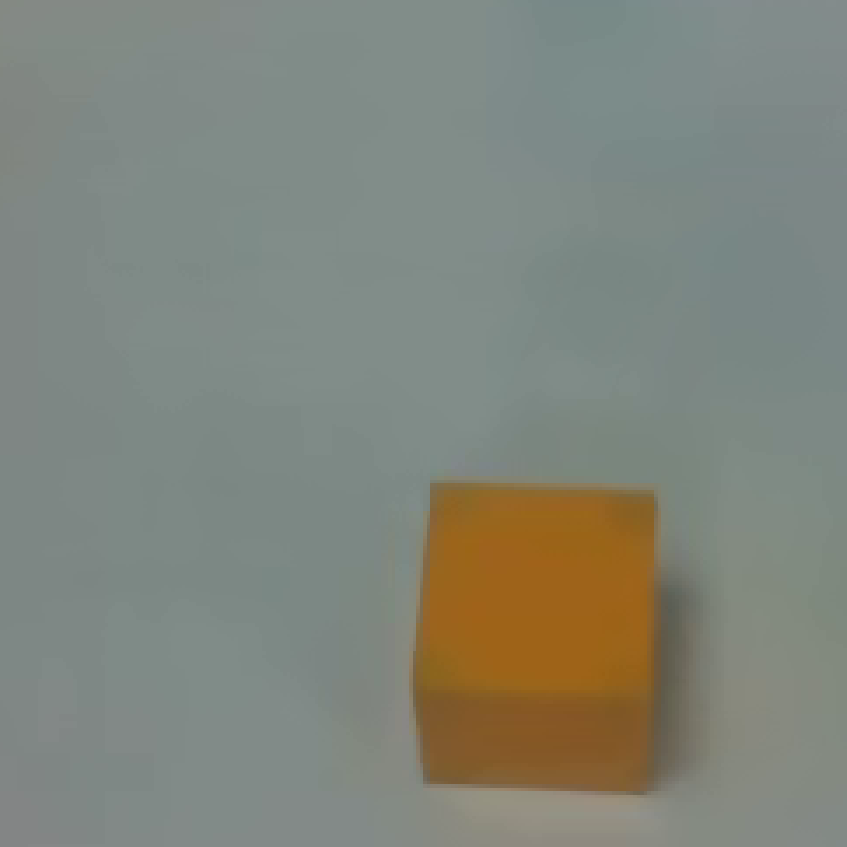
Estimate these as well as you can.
From this photo, how wide is the orange block @ 537,617? Answer: 0.039 m
Work out how far the orange block @ 537,617 is from the camera's viewpoint. Answer: 0.358 m
